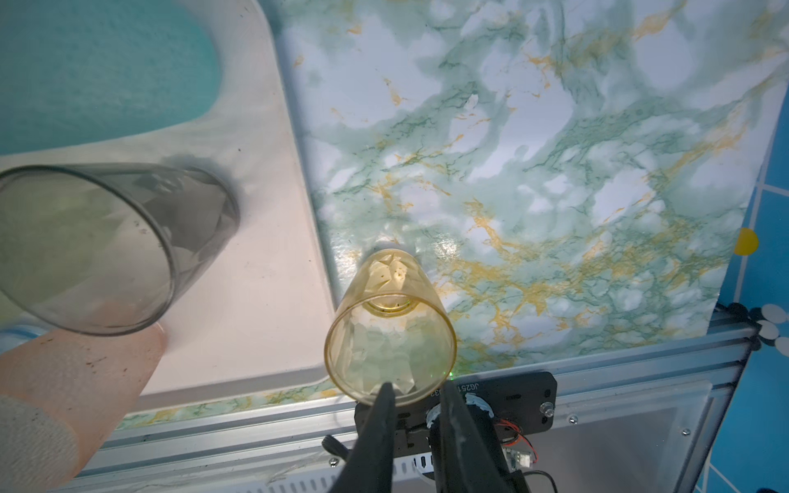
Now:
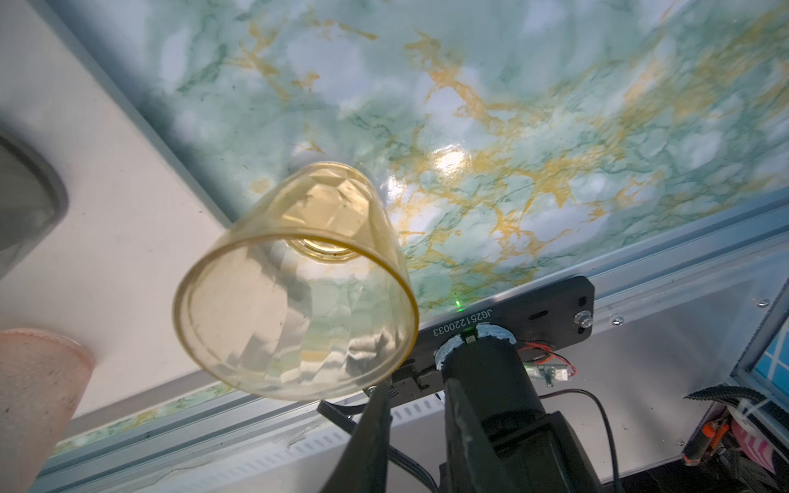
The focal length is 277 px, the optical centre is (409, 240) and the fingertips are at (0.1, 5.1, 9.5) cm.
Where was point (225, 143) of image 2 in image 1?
[344, 225]
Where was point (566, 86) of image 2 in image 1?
[549, 243]
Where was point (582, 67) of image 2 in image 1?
[559, 235]
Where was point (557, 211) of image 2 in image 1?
[536, 317]
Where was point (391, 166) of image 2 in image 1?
[437, 262]
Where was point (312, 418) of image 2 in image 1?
[302, 456]
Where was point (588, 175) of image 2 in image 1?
[558, 298]
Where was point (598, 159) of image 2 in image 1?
[565, 289]
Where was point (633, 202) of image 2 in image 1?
[587, 324]
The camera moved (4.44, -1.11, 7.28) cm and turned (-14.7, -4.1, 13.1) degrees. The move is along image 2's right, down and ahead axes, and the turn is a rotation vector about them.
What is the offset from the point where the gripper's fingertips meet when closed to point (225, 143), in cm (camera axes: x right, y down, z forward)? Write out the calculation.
In image 1: (344, 225)
Lens distortion: small
Corrected for the turn = (344, 225) rotated by (14.7, 4.1, -13.1) degrees = (352, 166)
Shift in x = 352 - 225 = 127 px
Pixels from centre = 352 - 409 = -57 px
Depth = (focal length * move right - pixels from centre * move ahead) / shift = (277 * 4.44 - (-57) * 7.28) / 127 = (1229.88 - (-414.96)) / 127 = 1644.84 / 127 = 13.0 cm
Right of the camera: about -8.7 cm
Down from the camera: about -4.2 cm
From the fingertips = (right, down, depth) - fingertips = (-8.7, -4.2, 13.0) - (0.1, 5.1, 9.5) = (-8.8, -9.3, 3.5) cm
Would closing now pinch that exact spot? no
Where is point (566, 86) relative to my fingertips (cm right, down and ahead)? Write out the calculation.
In image 1: (549, 243)
Lens distortion: small, but non-square pixels can throw off triangulation
Estimated depth: about 13.6 cm
Right of the camera: about 7.7 cm
Down from the camera: about -7.1 cm
From the fingertips = (right, down, depth) - fingertips = (7.7, -7.1, 13.6) - (0.1, 5.1, 9.5) = (7.6, -12.2, 4.1) cm
Would closing now pinch that exact spot? no
